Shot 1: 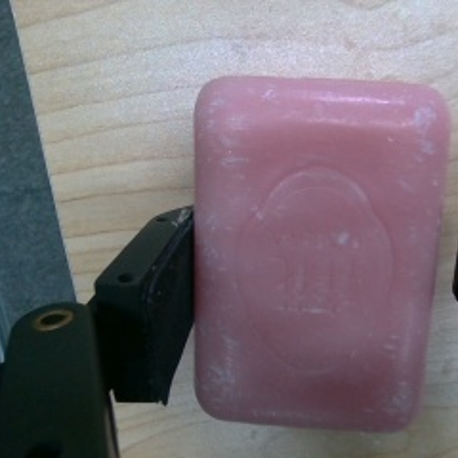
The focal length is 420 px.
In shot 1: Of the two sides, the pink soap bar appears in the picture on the right.
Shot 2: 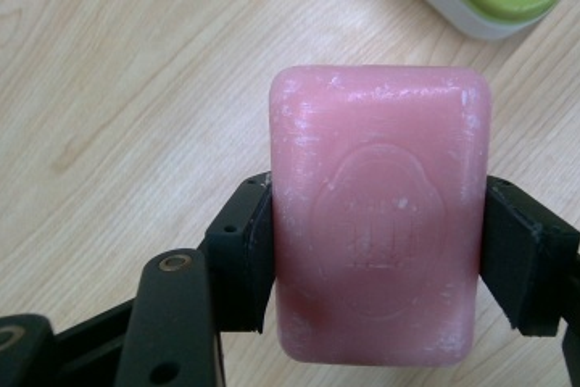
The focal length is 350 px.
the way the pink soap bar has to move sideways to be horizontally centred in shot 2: left.
